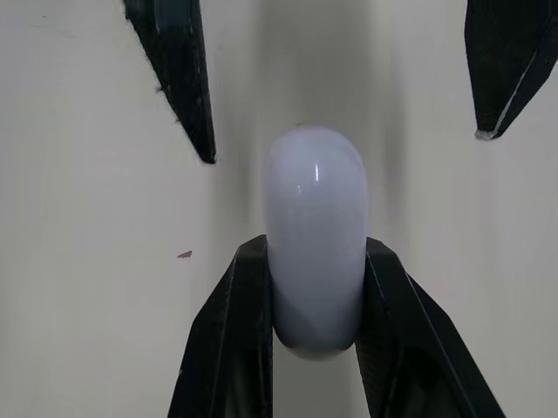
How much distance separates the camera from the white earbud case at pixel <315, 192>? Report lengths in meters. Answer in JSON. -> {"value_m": 0.063}
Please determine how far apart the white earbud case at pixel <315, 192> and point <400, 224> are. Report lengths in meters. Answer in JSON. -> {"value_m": 0.136}
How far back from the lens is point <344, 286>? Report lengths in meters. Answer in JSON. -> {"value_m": 0.067}
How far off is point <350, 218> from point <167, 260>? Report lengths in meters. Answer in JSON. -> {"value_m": 0.118}
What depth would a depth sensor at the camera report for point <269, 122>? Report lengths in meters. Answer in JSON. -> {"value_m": 0.179}
